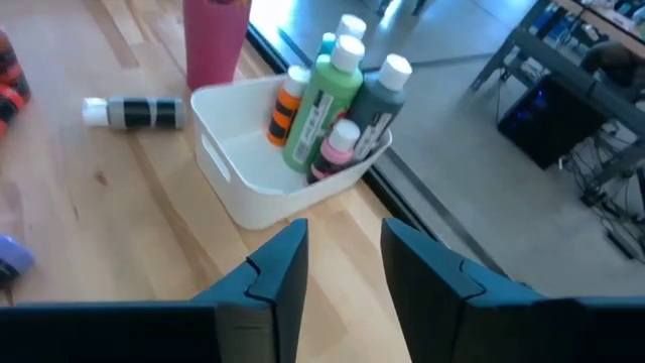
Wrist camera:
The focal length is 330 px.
how to center the jaws on the pink bottle located at <216, 18>? left or right, up or down, how much
[A] 125mm to the right, 94mm up
[B] 125mm to the left, 94mm up
[C] 125mm to the left, 94mm down
[D] 125mm to the right, 94mm down
-> B
how far in front of the tool tip is the green bottle located at <337, 77>, along the approach
[A] 227mm
[B] 321mm
-> A
Determine the axial distance between the fingertips and the pink bottle located at <216, 18>.
[A] 1204mm
[B] 597mm
[C] 296mm
-> C
wrist camera vertical offset from the gripper's centerline to the green bottle located at <337, 77>
[A] 36mm down
[B] 36mm up
-> B
